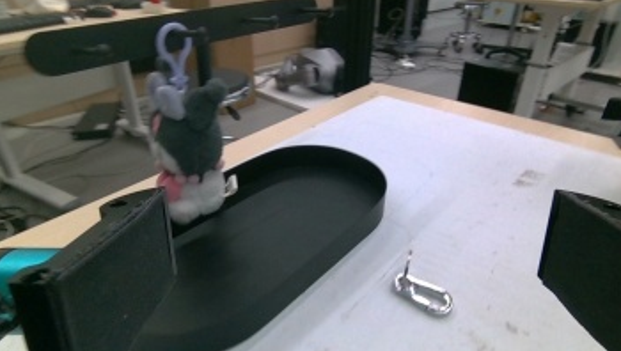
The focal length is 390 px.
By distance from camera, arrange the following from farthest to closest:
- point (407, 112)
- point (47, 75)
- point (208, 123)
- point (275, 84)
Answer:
point (275, 84)
point (407, 112)
point (208, 123)
point (47, 75)

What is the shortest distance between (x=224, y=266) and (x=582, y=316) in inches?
11.37

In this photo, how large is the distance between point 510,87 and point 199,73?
1.99 metres

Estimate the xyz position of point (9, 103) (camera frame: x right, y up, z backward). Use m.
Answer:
(-1.154, 0.275, -1.493)

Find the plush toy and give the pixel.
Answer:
[185, 151]

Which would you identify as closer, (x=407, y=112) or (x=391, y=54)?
(x=407, y=112)

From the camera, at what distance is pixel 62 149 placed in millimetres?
1913

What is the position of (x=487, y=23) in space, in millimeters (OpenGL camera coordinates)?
(2167, 1862, -4696)

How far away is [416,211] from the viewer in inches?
15.79

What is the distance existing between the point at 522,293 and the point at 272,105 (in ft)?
7.31

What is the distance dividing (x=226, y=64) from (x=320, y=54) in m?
0.57

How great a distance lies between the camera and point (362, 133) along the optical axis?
1.862 ft

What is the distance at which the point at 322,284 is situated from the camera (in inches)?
12.37

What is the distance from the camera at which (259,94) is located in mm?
2539

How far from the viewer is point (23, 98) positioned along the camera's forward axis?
153.3cm

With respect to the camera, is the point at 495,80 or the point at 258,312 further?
the point at 495,80

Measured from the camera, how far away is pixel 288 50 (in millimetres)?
3270

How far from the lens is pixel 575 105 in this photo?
235.8cm
